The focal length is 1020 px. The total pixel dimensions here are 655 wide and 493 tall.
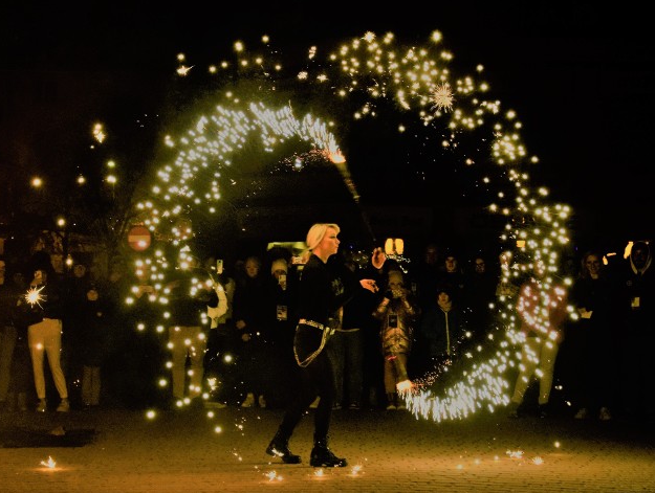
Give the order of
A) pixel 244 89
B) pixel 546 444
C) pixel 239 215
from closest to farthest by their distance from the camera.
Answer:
pixel 546 444 < pixel 244 89 < pixel 239 215

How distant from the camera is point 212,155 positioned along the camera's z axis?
42.9 feet

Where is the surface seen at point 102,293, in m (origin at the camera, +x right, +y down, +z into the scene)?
(-3.13, 0.66, 14.14)

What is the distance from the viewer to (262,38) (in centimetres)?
1310

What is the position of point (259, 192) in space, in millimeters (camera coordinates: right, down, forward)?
(-1388, -1110, 20718)

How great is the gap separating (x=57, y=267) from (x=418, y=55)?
644cm

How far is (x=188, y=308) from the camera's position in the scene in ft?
44.4

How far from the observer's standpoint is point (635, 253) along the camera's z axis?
12834mm

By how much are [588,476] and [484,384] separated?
536 centimetres

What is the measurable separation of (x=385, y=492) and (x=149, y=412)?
5.75 meters

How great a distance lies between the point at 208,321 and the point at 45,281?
2206 millimetres

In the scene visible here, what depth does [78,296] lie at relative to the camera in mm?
13916

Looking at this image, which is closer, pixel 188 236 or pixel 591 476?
pixel 591 476

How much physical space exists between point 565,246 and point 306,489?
7.18 m

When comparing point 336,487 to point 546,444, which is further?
point 546,444

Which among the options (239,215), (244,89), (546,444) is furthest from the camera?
(239,215)

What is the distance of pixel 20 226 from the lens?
18055mm

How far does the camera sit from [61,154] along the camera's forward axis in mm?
19526

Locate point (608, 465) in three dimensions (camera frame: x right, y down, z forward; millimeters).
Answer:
(2522, 1967, 9134)

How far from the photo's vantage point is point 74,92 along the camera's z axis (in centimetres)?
3793

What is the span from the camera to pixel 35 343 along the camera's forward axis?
1346 centimetres

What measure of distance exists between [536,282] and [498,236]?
641 cm

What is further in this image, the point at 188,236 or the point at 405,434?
the point at 188,236
